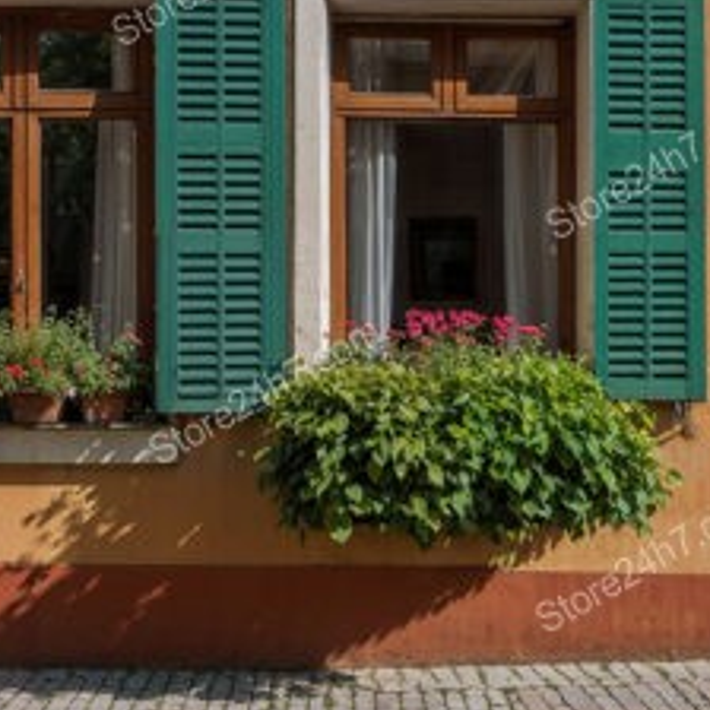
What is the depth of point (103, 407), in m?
6.426
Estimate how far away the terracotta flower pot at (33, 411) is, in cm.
636.3
